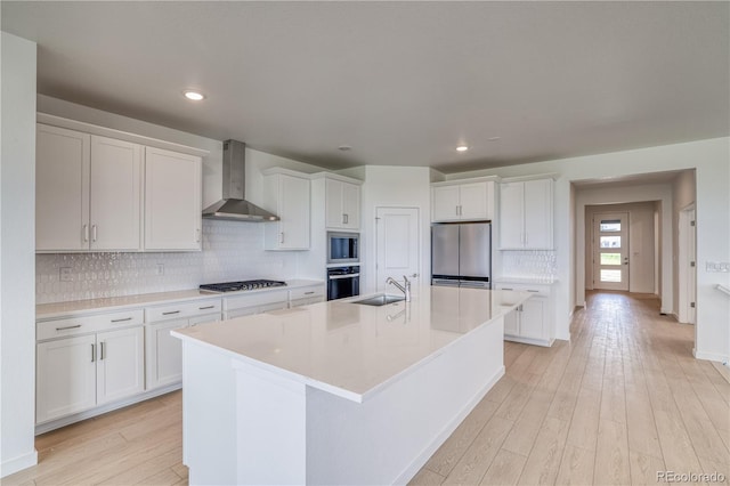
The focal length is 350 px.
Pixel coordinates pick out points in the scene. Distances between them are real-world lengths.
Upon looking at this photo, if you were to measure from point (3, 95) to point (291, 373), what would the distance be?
2.36 meters

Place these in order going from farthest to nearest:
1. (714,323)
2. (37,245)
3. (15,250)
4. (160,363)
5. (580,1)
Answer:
(714,323) > (160,363) > (37,245) > (15,250) > (580,1)

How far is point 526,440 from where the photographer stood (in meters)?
2.36

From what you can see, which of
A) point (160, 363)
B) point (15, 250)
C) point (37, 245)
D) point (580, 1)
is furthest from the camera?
point (160, 363)

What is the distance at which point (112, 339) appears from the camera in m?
2.71

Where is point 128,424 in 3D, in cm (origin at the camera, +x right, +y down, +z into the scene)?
(-176, 135, 259)

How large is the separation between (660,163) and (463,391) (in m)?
3.81

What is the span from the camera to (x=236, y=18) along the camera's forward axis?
1.83 metres

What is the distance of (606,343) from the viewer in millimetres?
4586

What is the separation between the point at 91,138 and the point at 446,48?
2.78 m

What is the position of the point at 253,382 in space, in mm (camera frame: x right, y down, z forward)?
(-459, 577, 1440)

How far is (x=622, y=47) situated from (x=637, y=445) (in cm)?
251

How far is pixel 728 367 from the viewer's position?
3660mm

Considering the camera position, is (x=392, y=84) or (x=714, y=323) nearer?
(x=392, y=84)

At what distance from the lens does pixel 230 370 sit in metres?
1.62

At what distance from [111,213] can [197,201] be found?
0.74 metres

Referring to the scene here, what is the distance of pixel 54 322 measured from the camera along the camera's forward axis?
8.02 feet

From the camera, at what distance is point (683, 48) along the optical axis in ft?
6.85

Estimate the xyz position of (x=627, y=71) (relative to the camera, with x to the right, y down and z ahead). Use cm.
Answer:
(178, -116, 236)

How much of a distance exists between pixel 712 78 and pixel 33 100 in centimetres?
448

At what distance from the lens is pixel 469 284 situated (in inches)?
195

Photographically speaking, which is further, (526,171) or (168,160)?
(526,171)

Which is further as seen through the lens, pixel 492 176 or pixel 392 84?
pixel 492 176
